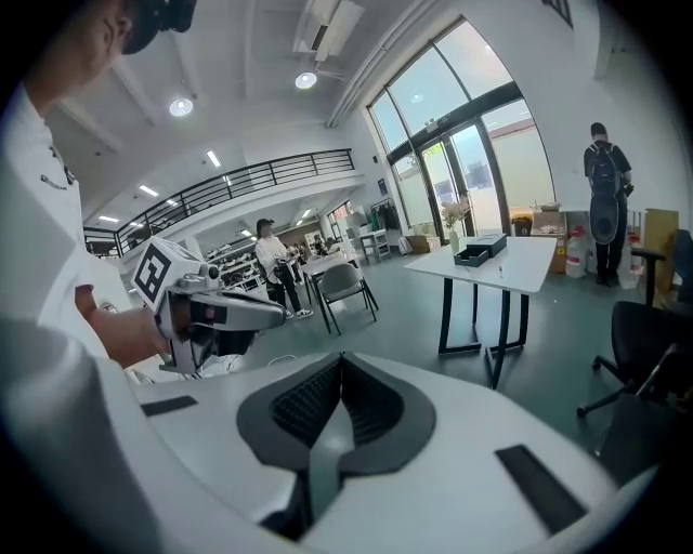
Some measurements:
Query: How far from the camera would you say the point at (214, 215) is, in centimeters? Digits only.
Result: 326.3
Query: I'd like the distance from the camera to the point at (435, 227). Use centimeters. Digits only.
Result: 366.6
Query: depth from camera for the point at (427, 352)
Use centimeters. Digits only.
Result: 116.7
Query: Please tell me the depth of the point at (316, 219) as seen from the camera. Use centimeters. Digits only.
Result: 636.2
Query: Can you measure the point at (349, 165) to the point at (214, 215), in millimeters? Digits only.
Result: 4247
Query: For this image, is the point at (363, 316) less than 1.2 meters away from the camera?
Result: No
